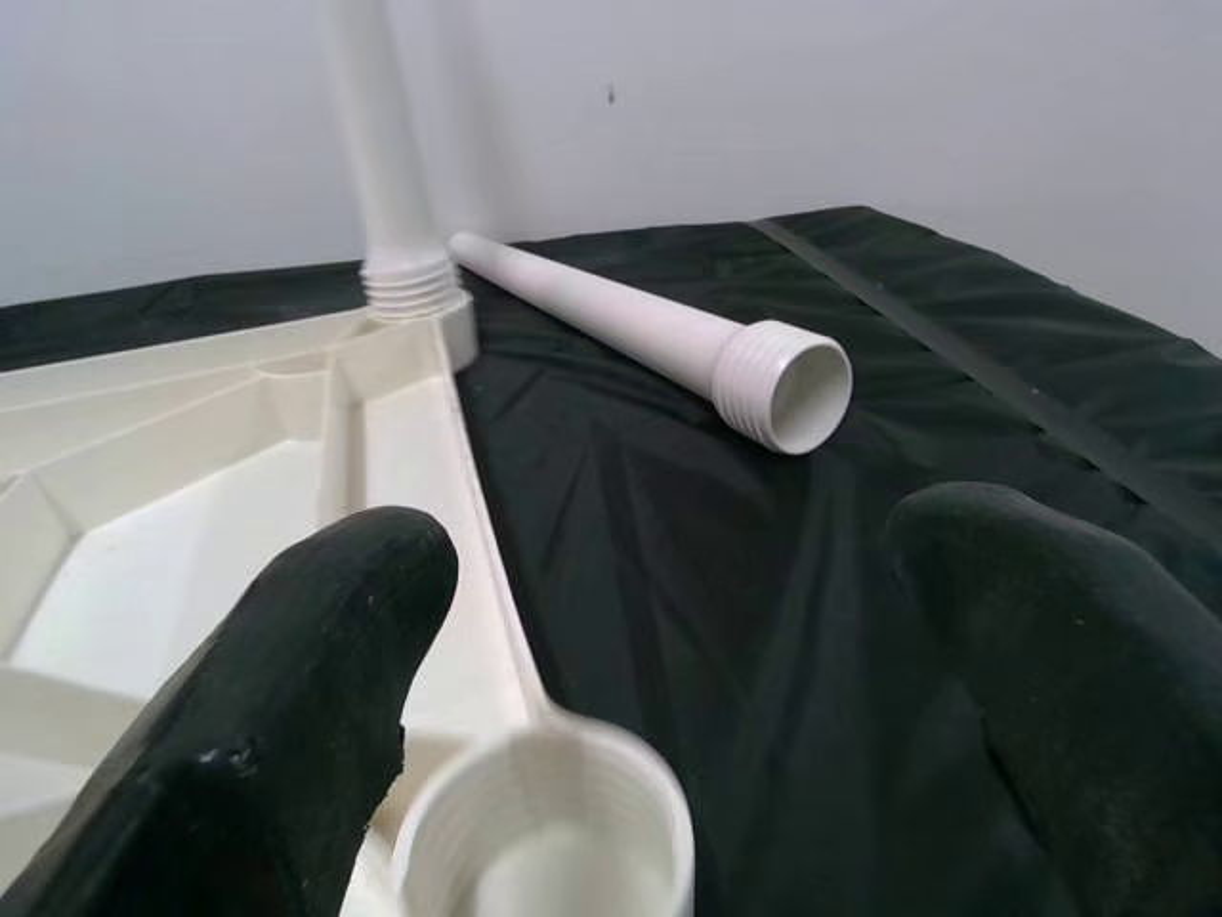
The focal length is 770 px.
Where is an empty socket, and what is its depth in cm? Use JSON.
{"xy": [545, 831], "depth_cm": 18.5}
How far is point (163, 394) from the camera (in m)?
0.352
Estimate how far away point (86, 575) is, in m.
0.299
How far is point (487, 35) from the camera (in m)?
0.550
